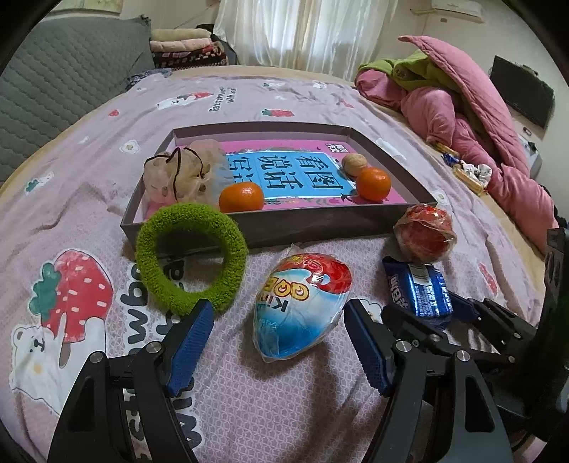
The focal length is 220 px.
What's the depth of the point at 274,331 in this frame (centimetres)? 10.1 cm from the camera.
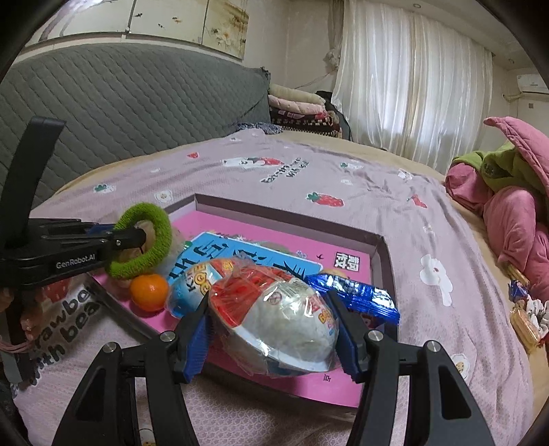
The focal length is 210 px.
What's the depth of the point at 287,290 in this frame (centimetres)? 9.1 cm from the camera.
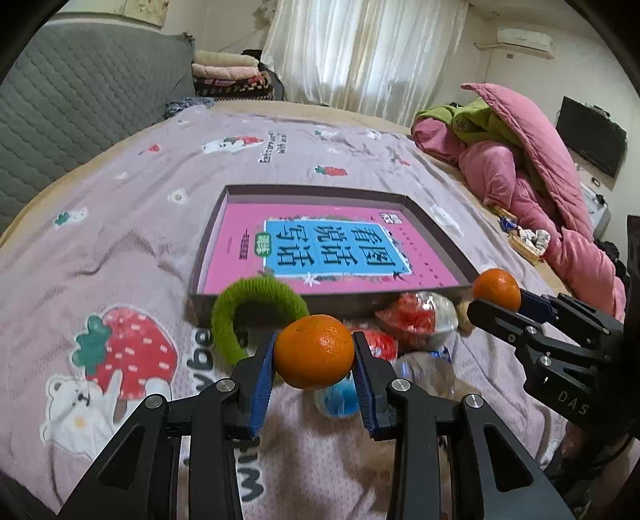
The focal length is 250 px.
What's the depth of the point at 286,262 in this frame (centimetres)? 26.7 cm from the camera.
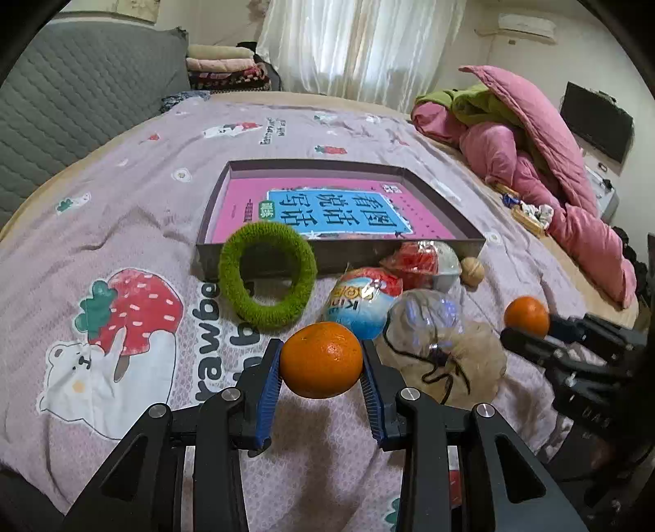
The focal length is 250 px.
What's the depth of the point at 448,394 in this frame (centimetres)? 11.0 cm from the camera.
